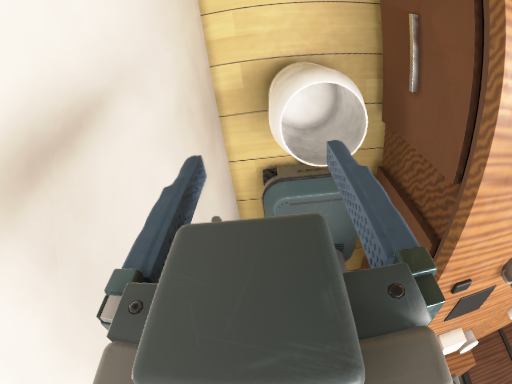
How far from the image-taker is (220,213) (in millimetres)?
1018

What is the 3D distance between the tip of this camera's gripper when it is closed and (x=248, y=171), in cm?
115.7

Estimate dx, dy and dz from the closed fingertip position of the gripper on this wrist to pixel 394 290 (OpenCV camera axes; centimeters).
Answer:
(2.8, 4.6, -11.3)

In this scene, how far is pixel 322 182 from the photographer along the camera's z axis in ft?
3.615

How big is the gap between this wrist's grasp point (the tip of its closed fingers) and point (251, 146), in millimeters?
1096

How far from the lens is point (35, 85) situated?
188mm

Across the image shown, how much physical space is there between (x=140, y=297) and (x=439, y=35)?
0.814m

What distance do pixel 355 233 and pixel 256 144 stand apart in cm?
65.7

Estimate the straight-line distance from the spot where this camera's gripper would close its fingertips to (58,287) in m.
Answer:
0.253

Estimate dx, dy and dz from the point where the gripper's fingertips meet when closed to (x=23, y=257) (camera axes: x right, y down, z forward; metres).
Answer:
(-0.225, 0.083, 0.001)

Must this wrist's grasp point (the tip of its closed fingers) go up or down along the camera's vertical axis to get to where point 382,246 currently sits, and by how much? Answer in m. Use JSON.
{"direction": "down", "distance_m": 0.040}

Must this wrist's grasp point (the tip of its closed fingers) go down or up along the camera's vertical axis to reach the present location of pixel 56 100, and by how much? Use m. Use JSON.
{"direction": "up", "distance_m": 0.084}

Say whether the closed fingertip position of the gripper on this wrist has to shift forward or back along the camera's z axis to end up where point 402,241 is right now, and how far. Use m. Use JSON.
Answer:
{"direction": "back", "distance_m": 0.088}

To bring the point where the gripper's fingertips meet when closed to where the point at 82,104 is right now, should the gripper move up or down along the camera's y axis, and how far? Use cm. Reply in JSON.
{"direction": "up", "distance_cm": 9.3}

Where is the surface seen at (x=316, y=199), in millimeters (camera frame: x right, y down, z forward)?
(260, 32, 1093)

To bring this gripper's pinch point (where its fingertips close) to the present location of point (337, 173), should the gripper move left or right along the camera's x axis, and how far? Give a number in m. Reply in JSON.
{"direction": "right", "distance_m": 0.040}

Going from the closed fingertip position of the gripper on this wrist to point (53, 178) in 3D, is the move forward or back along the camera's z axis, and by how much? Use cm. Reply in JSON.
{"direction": "forward", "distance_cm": 5.6}

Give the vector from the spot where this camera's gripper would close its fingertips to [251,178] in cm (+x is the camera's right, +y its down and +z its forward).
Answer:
(-2.9, -4.8, 117.6)

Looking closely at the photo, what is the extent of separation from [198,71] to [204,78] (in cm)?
8.2

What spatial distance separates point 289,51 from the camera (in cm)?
99.1
